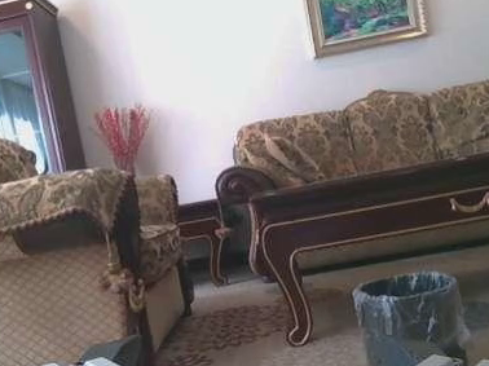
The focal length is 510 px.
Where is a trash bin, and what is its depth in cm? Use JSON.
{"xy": [410, 318], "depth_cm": 102.7}
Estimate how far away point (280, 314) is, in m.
2.08
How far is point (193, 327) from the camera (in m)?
2.12
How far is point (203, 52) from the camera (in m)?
3.62
